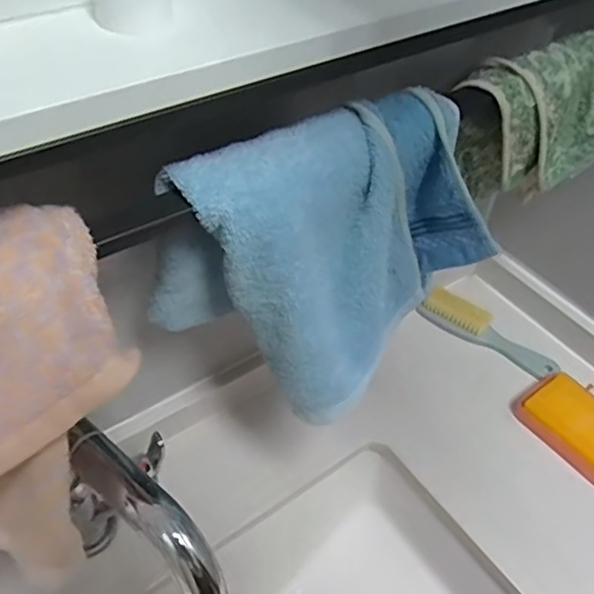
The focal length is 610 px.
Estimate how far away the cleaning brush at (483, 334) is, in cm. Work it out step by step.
Opposite edges: (425, 298), (560, 370)
Actual size parallel to the image plane ≈ 16.9 cm
Apparent size = √((560 − 425)² + (370 − 298)²) = 153 px
Depth = focal length × actual size / apparent size = 610 × 16.9 / 153 = 67.4 cm
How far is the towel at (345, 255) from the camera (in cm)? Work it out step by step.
Opposite edges: (154, 317), (478, 209)
Actual size parallel to the image plane ≈ 21.2 cm
Apparent size = √((478 − 154)² + (317 − 209)²) = 342 px
Depth = focal length × actual size / apparent size = 610 × 21.2 / 342 = 37.8 cm
